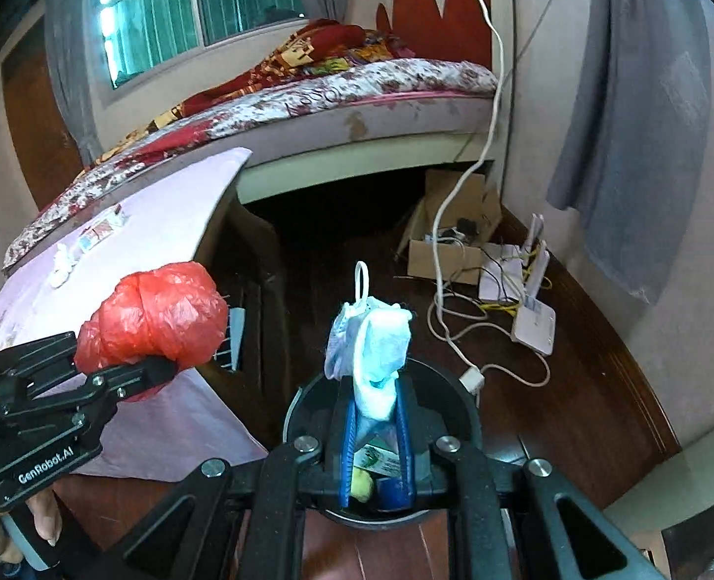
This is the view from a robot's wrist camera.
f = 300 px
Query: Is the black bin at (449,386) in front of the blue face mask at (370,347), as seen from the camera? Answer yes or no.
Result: No
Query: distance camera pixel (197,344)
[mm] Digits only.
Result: 129
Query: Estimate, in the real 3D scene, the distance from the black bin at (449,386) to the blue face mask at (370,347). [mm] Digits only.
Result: 307
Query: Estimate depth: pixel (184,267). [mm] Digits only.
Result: 144
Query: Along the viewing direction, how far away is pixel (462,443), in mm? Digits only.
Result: 74
